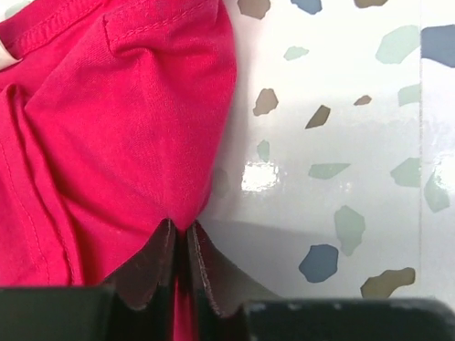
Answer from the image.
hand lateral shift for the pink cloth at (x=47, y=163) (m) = left by 0.068
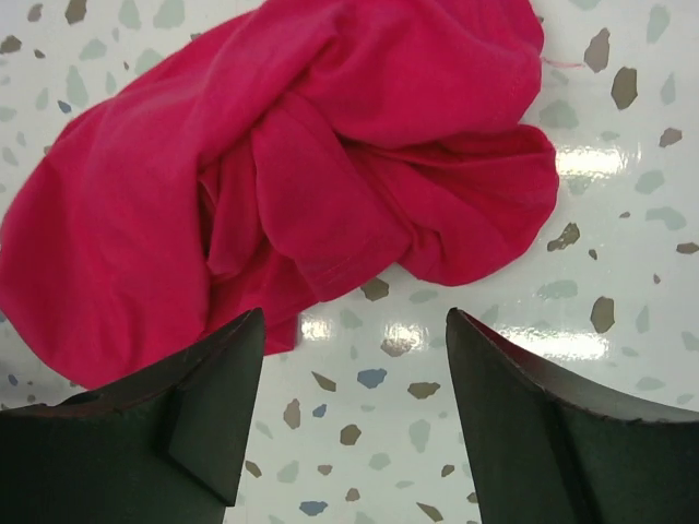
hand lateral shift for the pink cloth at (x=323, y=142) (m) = left by 0.015
